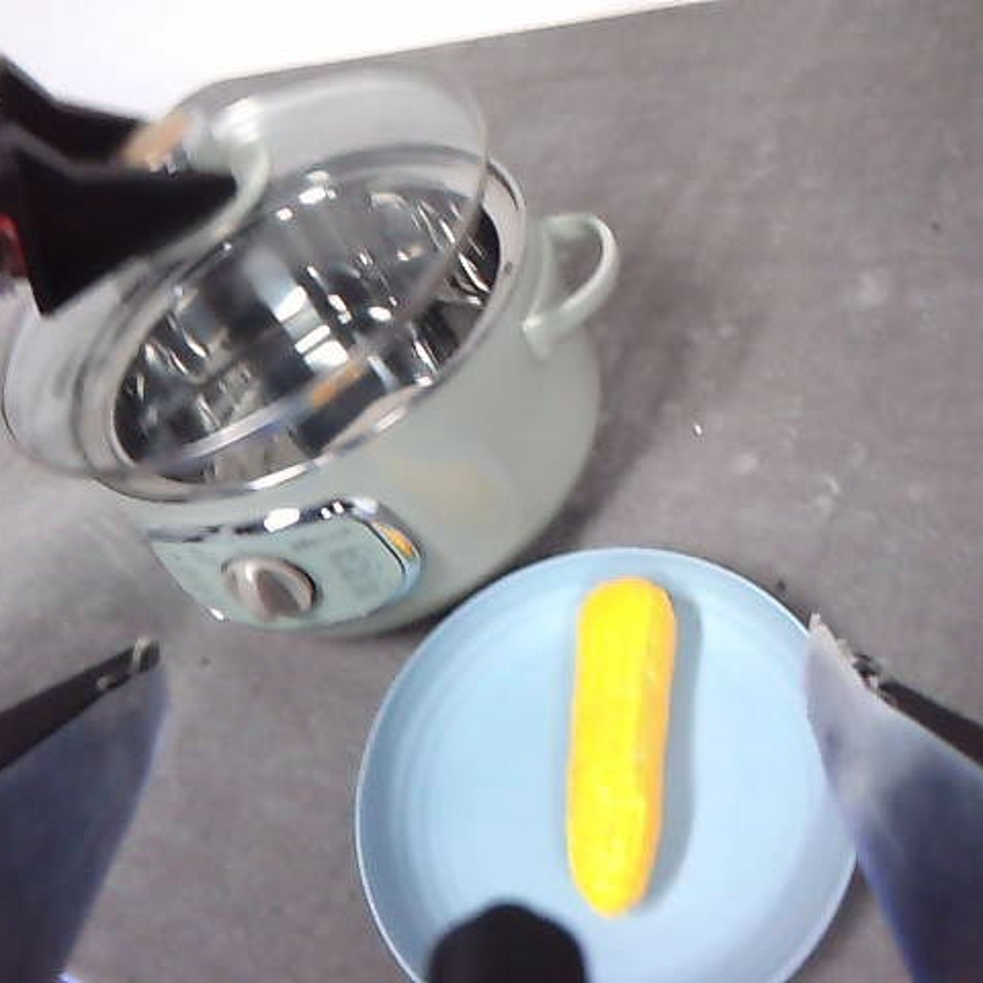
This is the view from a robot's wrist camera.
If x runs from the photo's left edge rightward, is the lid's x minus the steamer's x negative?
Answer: yes
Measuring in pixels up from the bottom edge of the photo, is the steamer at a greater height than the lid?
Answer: no
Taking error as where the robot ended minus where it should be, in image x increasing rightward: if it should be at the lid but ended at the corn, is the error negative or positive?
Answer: positive
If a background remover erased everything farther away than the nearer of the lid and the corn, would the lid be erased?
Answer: yes
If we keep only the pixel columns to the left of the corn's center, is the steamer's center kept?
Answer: yes
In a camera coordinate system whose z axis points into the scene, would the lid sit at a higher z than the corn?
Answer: yes
